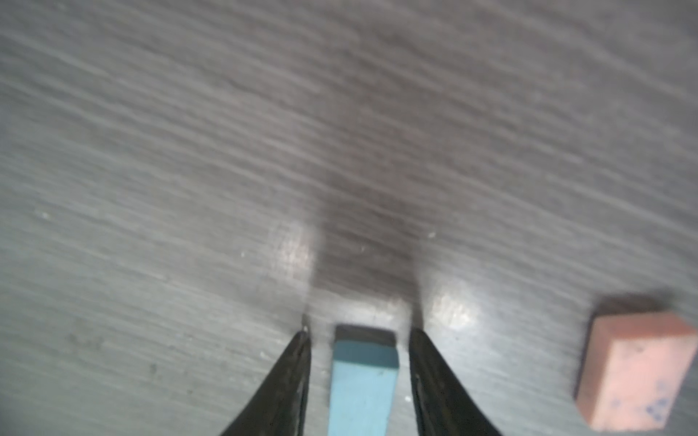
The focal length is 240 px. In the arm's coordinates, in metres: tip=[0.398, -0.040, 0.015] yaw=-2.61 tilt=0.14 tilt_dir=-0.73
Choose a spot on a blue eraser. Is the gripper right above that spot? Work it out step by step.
Blue eraser: pixel (364, 362)
Spot straight below the gripper: (355, 347)
Offset right in the picture ≈ 0.004 m
Offset up in the picture ≈ 0.000 m
Picture right, in the arm's axes = (cos(yaw), sin(yaw)) = (cos(-2.61), sin(-2.61)) = (-0.862, -0.507)
Picture up, in the arm's axes = (-sin(yaw), cos(yaw)) = (0.507, -0.862)
Move = offset right × picture right + offset up × picture up = 0.004 × (-0.862, -0.507) + 0.000 × (0.507, -0.862) = (-0.003, -0.002) m
Target = tip + move = (0.398, -0.040) + (-0.003, -0.002) = (0.395, -0.042) m
Distance to move = √((-0.003)² + (-0.002)²) = 0.004 m
Lined up (within 0.02 m)? 0.004 < 0.02, so yes
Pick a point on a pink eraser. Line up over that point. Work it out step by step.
Pink eraser: pixel (641, 350)
Spot straight below the gripper: (355, 347)
Offset right in the picture ≈ 0.091 m
Offset up in the picture ≈ 0.013 m
Picture right, in the arm's axes = (cos(yaw), sin(yaw)) = (cos(-2.61), sin(-2.61)) = (-0.862, -0.507)
Picture up, in the arm's axes = (-sin(yaw), cos(yaw)) = (0.507, -0.862)
Move = offset right × picture right + offset up × picture up = 0.091 × (-0.862, -0.507) + 0.013 × (0.507, -0.862) = (-0.072, -0.057) m
Target = tip + move = (0.398, -0.040) + (-0.072, -0.057) = (0.326, -0.097) m
Distance to move = √((-0.072)² + (-0.057)²) = 0.092 m
Lined up already (within 0.02 m)? 0.092 ≥ 0.02, so no
